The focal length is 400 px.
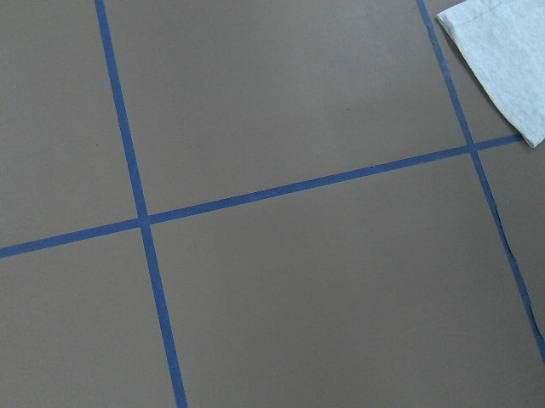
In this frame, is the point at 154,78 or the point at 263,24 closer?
the point at 154,78

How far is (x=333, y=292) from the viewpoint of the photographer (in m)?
0.44

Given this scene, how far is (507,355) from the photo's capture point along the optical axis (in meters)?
0.45

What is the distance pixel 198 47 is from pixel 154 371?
362 mm

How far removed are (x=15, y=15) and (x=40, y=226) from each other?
245mm

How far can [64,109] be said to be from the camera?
17.00 inches

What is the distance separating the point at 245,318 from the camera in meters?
0.42

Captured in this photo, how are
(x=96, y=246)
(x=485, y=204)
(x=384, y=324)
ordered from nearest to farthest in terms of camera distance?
1. (x=96, y=246)
2. (x=384, y=324)
3. (x=485, y=204)

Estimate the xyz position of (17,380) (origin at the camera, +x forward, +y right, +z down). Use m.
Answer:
(0.376, -0.245, 0.167)

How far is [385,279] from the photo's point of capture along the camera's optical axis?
44.7 cm

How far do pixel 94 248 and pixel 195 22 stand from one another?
0.29 metres

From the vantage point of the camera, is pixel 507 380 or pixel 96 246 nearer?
pixel 96 246

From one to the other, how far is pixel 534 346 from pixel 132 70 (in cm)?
56.2

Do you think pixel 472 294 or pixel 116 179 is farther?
pixel 472 294

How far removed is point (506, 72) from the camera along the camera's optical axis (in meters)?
0.52

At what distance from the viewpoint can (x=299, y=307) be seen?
1.402 feet

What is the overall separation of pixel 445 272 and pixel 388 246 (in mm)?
74

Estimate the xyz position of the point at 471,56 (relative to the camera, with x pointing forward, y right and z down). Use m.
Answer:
(0.518, 0.260, -0.197)

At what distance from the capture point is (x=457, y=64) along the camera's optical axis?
516mm

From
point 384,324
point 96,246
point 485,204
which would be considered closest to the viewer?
point 96,246

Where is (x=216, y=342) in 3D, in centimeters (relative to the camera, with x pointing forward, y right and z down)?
(40.9, -5.8, 14.0)

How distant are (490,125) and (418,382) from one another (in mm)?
328

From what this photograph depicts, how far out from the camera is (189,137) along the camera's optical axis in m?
0.45
